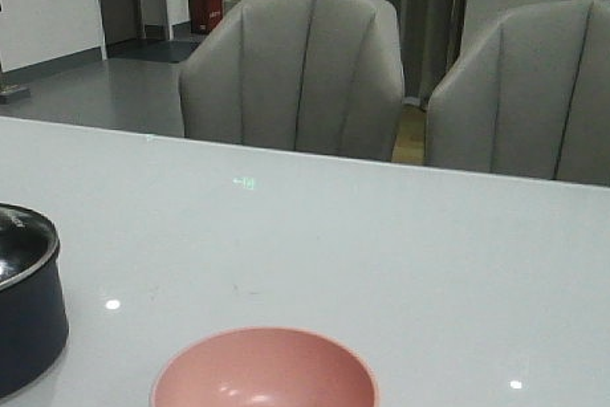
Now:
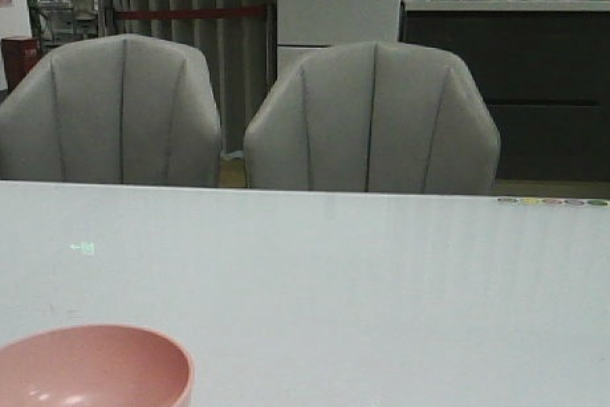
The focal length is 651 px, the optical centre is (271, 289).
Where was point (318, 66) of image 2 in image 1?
[520, 26]
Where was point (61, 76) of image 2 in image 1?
[250, 27]
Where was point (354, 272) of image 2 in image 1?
[544, 281]
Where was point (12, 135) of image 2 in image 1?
[199, 87]
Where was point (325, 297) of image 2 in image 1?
[509, 308]
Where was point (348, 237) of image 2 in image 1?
[538, 237]
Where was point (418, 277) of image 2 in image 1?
out of view
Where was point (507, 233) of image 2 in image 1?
out of view
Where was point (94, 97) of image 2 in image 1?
[279, 50]
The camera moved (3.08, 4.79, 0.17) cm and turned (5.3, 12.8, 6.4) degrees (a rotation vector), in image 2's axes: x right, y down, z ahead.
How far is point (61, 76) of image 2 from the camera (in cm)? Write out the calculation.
In image 1: (250, 27)
Lens distortion: small
Without the rotation = (250, 27) rotated by (-5.3, -12.8, -6.4) degrees = (78, 99)
Parallax in y = 99 - 76 = 23 px
Pixels from centre = 99 - 289 = -190 px
Depth = (focal length * move down - pixels from centre * move ahead) / parallax = (651 * 4.79 - (-190) * 0.17) / 23 = (3118.29 - (-32.3)) / 23 = 3150.59 / 23 = 137.0 cm
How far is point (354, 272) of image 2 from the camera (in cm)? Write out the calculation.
In image 1: (544, 281)
Lens distortion: small
Without the rotation = (544, 281) rotated by (-5.3, -12.8, -6.4) degrees = (386, 319)
Parallax in y = 319 - 272 = 47 px
Pixels from centre = 319 - 289 = 30 px
Depth = (focal length * move down - pixels from centre * move ahead) / parallax = (651 * 4.79 - 30 * 0.17) / 47 = (3118.29 - 5.1) / 47 = 3113.19 / 47 = 66.2 cm
